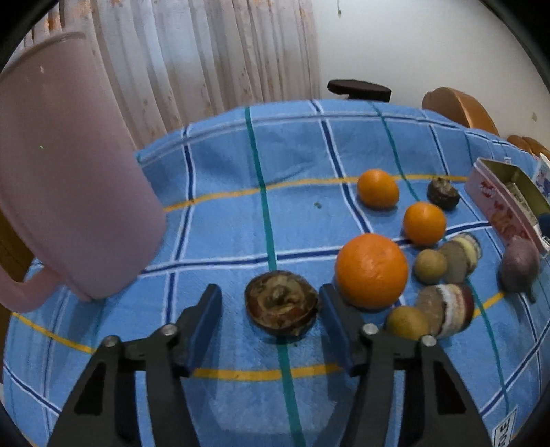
[request] Suppose the camera sits at the origin with axes x right, y down, z forward. Where, in centimeters, is the tall pink jug?
[reply] -11.7, -1.1, 12.2
